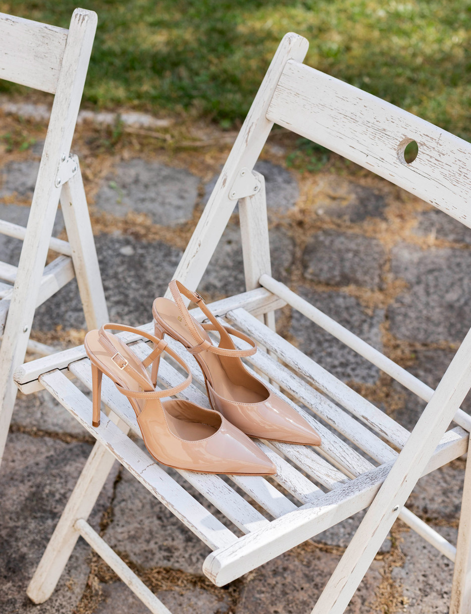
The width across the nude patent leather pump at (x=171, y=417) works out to 0.081 meters.
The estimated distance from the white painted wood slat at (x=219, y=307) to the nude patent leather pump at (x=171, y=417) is 0.181 meters.
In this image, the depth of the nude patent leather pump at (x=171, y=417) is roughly 1.011 meters.
